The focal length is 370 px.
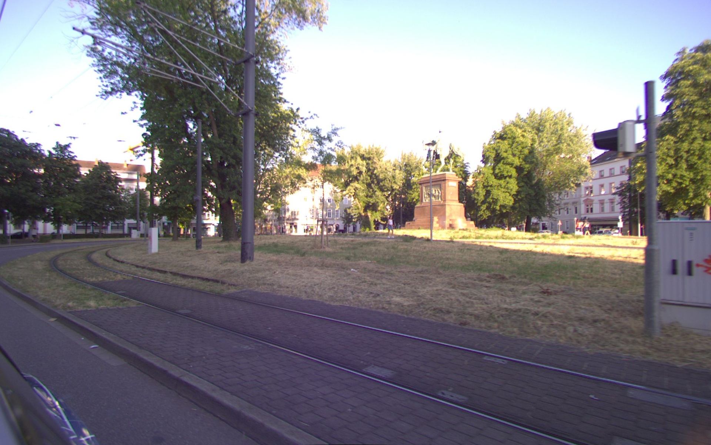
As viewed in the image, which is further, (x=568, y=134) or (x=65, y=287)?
(x=568, y=134)

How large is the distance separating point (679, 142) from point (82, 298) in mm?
39905

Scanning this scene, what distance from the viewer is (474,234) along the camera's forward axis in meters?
30.6

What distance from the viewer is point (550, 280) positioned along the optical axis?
8210 millimetres

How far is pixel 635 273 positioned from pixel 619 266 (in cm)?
102

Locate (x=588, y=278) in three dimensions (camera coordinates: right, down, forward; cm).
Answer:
(553, 128, 855)

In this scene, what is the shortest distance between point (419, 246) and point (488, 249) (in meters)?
3.71

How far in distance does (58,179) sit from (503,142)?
6043cm

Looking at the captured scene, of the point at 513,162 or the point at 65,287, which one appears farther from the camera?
the point at 513,162

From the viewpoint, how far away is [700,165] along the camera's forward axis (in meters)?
28.7

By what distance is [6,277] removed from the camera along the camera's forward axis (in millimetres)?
11557

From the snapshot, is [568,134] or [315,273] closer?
[315,273]

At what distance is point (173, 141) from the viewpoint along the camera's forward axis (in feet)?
74.5

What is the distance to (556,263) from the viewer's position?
10.5 metres

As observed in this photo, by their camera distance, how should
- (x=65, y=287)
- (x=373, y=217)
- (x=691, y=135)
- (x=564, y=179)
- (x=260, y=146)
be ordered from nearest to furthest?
(x=65, y=287) → (x=260, y=146) → (x=691, y=135) → (x=564, y=179) → (x=373, y=217)

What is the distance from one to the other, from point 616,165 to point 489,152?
42.1m

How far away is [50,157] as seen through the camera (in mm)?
48821

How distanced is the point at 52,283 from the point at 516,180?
50389 millimetres

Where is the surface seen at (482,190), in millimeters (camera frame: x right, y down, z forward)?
(18361, -4191, 51255)

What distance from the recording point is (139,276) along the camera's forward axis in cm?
1237

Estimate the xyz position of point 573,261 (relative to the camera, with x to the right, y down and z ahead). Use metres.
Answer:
(6.68, 1.17, 11.04)

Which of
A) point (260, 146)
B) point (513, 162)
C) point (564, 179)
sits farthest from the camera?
point (564, 179)

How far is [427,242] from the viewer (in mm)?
22168
